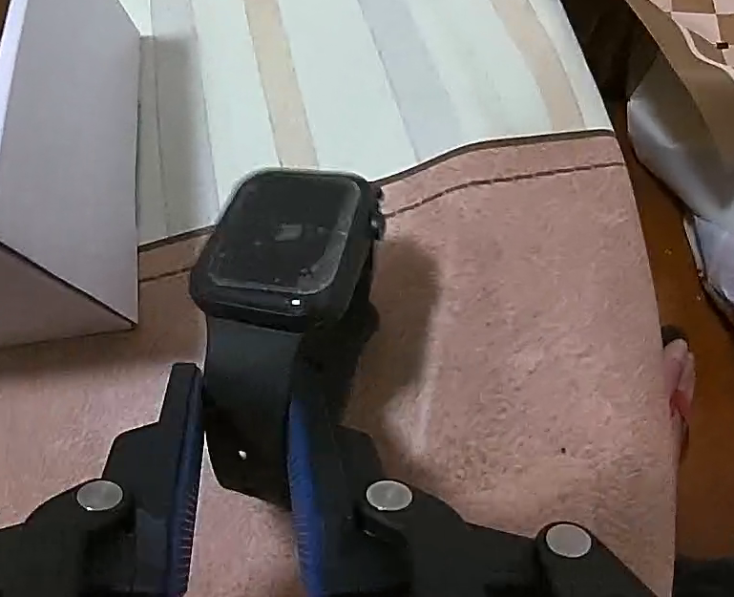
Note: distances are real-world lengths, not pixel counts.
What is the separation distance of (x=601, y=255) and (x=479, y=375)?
0.160ft

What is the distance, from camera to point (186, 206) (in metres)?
0.174

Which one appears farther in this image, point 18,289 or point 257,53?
point 257,53

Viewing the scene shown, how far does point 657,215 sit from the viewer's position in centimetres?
60.7

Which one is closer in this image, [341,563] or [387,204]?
[341,563]

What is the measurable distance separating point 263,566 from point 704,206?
563 mm

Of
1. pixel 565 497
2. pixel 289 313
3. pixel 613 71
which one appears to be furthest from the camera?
pixel 613 71

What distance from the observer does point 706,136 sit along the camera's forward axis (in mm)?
486

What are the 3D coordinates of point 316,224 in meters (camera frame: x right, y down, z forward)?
(-0.010, -0.015, 0.116)

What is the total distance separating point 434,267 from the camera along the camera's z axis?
0.519 ft

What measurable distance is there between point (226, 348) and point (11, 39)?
91 millimetres

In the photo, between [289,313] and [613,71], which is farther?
[613,71]

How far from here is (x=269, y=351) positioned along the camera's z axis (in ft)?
0.360

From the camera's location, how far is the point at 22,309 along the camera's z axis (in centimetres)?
13.5

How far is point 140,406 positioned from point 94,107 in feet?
0.293

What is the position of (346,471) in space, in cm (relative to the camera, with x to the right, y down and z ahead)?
(-0.2, 2.7, 8.8)

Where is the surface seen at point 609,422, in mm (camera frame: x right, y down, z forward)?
(64, 33, 143)

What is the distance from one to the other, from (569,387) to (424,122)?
8.7cm

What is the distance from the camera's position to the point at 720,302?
1.758ft

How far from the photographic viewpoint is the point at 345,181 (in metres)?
0.122

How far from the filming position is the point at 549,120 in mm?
169

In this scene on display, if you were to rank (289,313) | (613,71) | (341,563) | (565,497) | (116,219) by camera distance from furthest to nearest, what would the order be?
(613,71) > (116,219) > (565,497) > (289,313) > (341,563)

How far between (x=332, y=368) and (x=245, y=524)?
0.180 ft
